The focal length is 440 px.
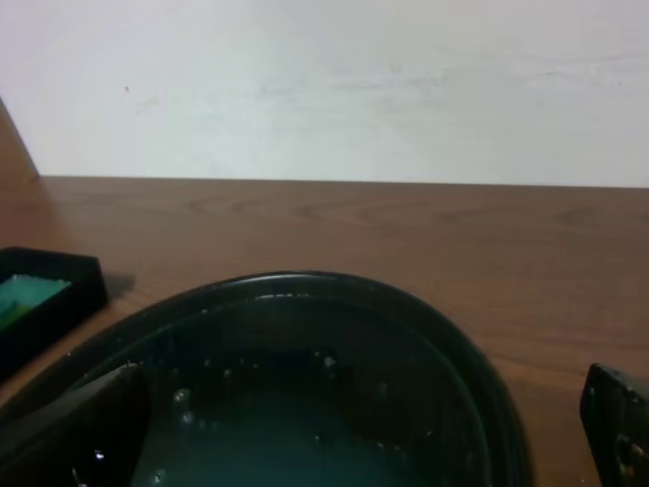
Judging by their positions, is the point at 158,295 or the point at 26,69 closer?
the point at 158,295

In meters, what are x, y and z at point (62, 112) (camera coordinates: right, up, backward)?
(-0.522, 0.262, -0.915)

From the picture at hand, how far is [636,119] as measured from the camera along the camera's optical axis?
1.590 ft

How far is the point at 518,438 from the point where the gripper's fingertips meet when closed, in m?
0.213

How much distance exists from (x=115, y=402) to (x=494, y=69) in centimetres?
55.9

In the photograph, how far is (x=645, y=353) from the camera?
298 mm

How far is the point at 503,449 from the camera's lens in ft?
0.819

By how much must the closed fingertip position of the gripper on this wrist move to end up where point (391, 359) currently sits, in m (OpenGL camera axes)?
(0.045, -0.056, -0.245)

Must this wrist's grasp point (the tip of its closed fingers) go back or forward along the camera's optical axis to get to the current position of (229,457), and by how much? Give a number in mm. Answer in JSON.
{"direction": "forward", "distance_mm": 198}

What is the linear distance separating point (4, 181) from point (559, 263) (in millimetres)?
1109

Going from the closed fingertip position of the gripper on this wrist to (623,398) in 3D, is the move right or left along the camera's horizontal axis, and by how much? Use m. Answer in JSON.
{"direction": "right", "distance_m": 0.048}

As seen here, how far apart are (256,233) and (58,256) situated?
0.223 metres

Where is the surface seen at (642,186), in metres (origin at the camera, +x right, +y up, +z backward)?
(0.399, 0.072, -0.516)

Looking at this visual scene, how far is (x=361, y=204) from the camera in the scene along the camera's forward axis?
2.018 ft

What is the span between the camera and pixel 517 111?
1.759ft

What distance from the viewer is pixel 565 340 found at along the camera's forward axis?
0.324 m

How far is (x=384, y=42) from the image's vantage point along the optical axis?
1.852 feet

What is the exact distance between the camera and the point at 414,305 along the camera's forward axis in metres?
0.380

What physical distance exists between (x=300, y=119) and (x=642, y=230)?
18.82 inches

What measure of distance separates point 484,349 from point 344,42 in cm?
44.6

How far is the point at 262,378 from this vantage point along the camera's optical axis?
1.152 feet

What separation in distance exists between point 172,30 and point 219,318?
508 millimetres

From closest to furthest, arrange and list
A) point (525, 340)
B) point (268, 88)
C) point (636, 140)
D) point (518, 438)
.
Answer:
point (518, 438) < point (525, 340) < point (636, 140) < point (268, 88)

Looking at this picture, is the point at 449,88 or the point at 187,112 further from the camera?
the point at 187,112

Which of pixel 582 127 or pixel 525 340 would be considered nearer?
pixel 525 340

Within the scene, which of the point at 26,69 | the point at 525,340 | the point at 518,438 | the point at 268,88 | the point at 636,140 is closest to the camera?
the point at 518,438

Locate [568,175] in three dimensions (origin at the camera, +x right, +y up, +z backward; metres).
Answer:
(0.319, 0.089, -0.548)
